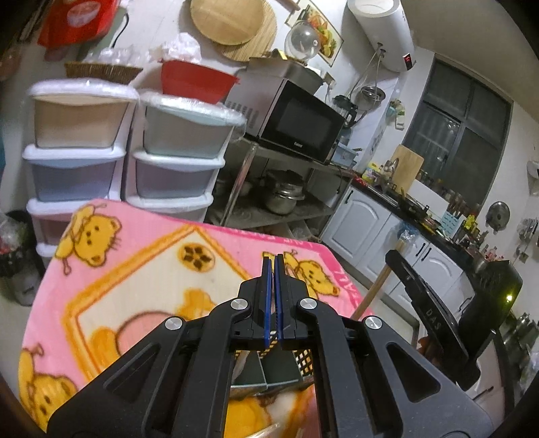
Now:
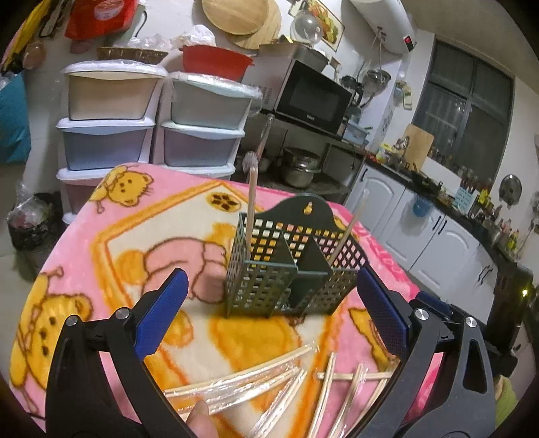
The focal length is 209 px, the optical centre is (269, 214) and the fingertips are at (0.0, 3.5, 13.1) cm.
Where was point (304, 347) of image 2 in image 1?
[273, 426]
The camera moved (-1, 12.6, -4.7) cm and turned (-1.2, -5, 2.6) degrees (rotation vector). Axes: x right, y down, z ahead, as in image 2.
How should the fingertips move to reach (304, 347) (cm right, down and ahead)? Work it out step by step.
Match in image 1: (273, 426)
Lens distortion: too large to triangulate
Depth ≈ 23.7 cm
Right of the camera ≈ 4.8 cm
Down from the camera ≈ 18.0 cm
From the fingertips = (right, down, depth) − fingertips = (4.8, 18.0, 23.7) − (0.0, 3.5, 13.1) = (4.8, 14.5, 10.6) cm
Would closing now pinch that exact spot? no
